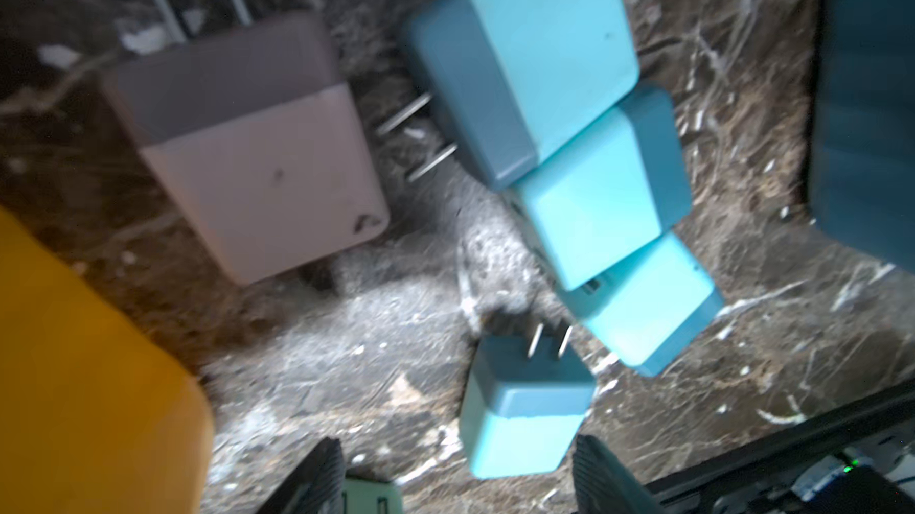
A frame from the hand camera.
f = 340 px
What planar nudge makes the fingers point straight at the blue cube plug at (x=606, y=196)? -> The offset is 4.0 centimetres to the right and 6.1 centimetres up.
Still short of the blue cube plug at (x=606, y=196) after the jaws advance 1 centimetre straight ahead? True or false? -> true
